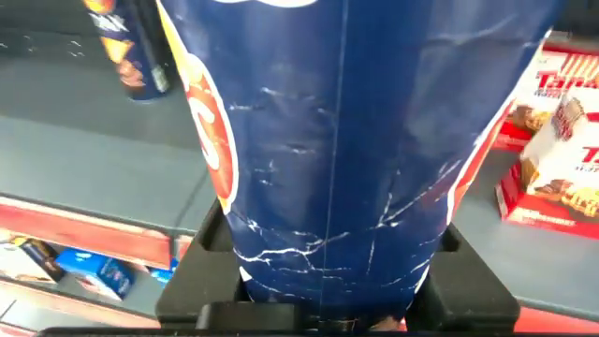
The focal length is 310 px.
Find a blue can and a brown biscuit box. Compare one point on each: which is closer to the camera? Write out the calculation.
Blue can: at (115, 14), depth ~ 37.5 cm
Brown biscuit box: at (547, 188), depth ~ 29.0 cm
Comparison: 29.0 < 37.5
Closer: brown biscuit box
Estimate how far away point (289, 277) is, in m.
0.069
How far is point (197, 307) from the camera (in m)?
0.069
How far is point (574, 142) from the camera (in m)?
0.250
